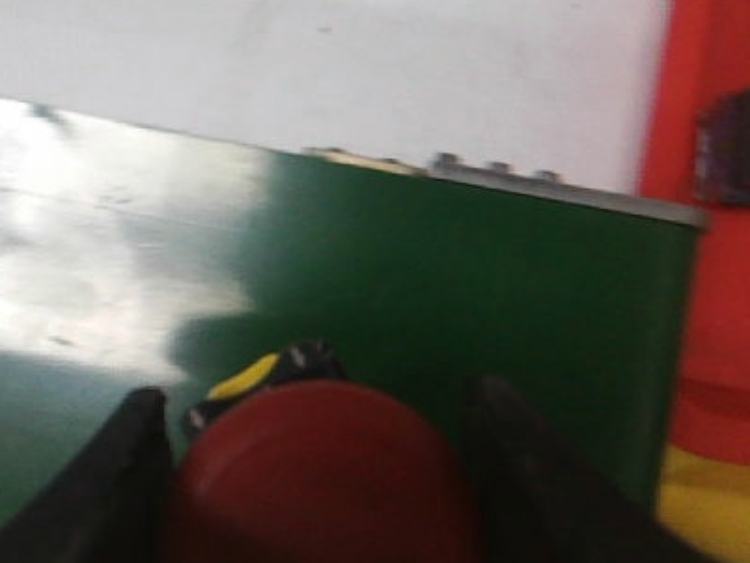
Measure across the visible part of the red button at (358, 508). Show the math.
Actual span ≈ 3.4 cm
Opposite edges: (170, 508), (474, 508)
Apparent span = 474 - 170 = 304 px
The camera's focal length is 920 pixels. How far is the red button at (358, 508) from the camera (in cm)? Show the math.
Distance from the camera = focal length · actual span / apparent span = 920 · 3.4 / 304 = 10.3 cm
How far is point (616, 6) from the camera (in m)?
0.33
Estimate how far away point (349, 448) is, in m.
0.10
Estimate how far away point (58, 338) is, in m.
0.23
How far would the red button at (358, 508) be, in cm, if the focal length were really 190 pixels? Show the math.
Distance from the camera = focal length · actual span / apparent span = 190 · 3.4 / 304 = 2.1 cm
